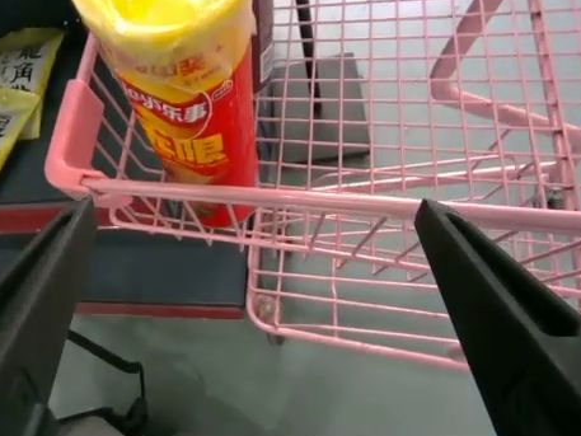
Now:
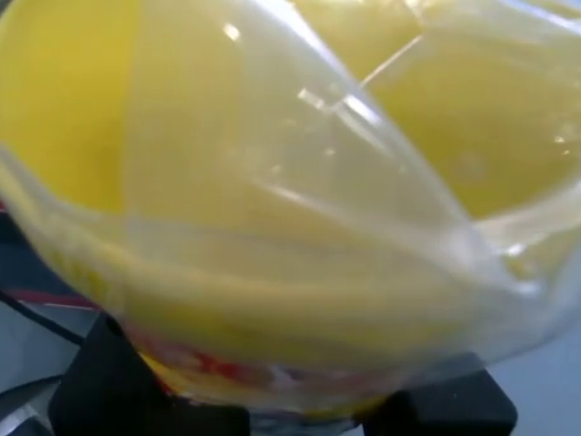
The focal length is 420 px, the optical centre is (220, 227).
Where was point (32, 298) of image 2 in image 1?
hidden
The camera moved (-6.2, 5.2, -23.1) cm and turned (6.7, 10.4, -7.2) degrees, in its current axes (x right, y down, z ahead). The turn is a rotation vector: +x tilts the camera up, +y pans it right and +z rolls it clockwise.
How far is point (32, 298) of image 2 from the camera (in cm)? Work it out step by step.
Match in image 1: hidden, so can't triangulate
Depth by eye: about 107.8 cm
